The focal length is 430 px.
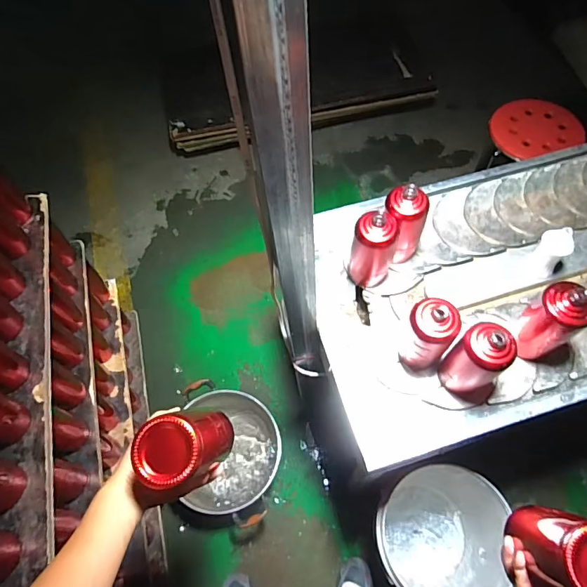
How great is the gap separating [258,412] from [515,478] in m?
0.967

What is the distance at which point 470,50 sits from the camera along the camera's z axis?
203.6 centimetres

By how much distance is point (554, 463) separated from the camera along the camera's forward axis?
1495mm

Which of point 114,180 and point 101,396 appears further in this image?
point 114,180

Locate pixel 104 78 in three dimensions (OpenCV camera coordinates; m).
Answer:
(-0.885, -1.003, 2.028)

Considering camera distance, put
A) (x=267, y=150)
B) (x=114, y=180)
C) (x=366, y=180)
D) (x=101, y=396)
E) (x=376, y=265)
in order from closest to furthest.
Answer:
(x=267, y=150) < (x=376, y=265) < (x=101, y=396) < (x=366, y=180) < (x=114, y=180)

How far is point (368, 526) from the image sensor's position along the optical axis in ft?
4.153

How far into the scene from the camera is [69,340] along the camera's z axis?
3.414 ft

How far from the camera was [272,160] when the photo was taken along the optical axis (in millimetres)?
450

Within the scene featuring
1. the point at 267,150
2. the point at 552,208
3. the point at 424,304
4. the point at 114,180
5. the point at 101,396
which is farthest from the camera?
the point at 114,180

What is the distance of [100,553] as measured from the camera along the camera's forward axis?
443 millimetres

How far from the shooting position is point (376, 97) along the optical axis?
2.048m

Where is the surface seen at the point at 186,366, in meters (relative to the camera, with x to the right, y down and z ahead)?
(-0.422, 0.289, 1.709)

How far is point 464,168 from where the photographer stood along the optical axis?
6.649ft

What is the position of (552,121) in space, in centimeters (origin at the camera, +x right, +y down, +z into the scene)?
(90.1, -60.0, 150.9)

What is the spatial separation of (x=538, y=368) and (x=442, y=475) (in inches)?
26.41

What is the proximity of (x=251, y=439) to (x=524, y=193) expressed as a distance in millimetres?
1021

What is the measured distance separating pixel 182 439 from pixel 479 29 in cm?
229.1

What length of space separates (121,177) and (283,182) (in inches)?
77.81

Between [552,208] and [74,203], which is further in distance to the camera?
[74,203]

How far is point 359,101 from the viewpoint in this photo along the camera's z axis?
6.784 ft

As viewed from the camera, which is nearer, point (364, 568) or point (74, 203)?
point (364, 568)

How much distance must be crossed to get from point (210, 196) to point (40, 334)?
1233 millimetres
